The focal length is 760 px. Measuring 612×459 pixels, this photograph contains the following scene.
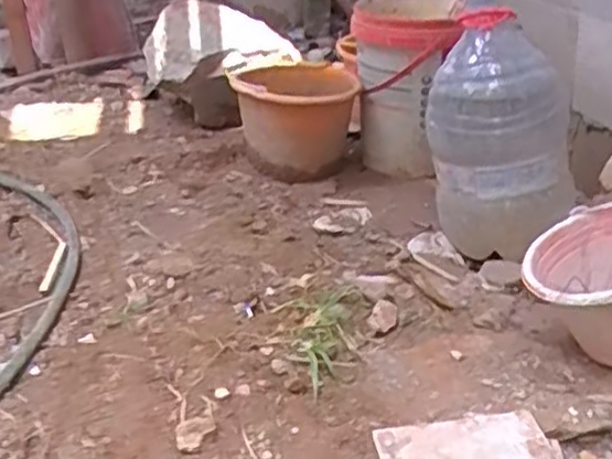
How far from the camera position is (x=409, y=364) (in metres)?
1.121

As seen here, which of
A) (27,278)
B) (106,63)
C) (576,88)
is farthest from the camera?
(106,63)

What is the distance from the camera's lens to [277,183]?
175.1 cm

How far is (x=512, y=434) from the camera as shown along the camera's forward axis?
3.061 feet

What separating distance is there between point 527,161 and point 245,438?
679 millimetres

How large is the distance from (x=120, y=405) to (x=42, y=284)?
1.407 ft

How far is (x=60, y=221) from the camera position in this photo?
1573 mm

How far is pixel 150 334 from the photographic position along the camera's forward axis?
1227 millimetres

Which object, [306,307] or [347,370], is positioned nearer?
[347,370]

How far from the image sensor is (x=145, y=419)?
3.433 feet

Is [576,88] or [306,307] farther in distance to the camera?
[576,88]

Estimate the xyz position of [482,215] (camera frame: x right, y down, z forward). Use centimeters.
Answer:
(31.6, -2.5, 135.7)

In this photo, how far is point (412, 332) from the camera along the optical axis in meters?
1.210

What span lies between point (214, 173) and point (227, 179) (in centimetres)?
3.6

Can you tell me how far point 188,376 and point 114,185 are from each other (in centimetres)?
79.0

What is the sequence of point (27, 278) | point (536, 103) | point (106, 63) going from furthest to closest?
point (106, 63) > point (27, 278) > point (536, 103)

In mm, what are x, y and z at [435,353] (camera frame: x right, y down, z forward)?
(194, 186, 1140)

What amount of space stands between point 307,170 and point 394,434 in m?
0.935

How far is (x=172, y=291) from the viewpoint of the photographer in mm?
1323

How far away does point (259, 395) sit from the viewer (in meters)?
1.074

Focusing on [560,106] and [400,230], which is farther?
[400,230]

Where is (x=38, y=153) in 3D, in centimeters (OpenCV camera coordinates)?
(-66.6, -18.8, 190.1)

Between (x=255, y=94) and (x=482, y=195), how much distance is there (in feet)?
1.962
